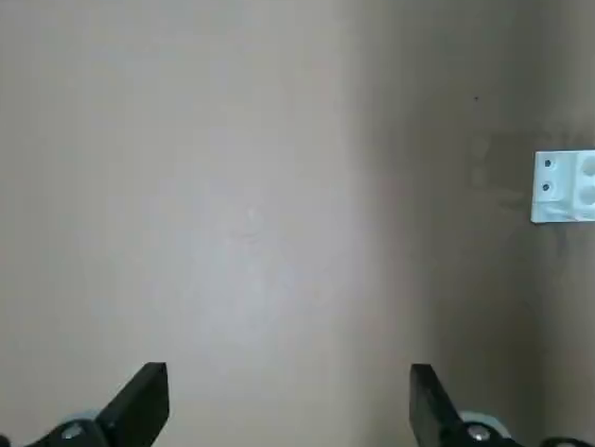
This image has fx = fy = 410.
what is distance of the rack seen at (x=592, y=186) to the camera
Approx. 549 mm
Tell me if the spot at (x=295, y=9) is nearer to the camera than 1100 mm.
Yes
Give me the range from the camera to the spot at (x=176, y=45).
Approx. 554 mm
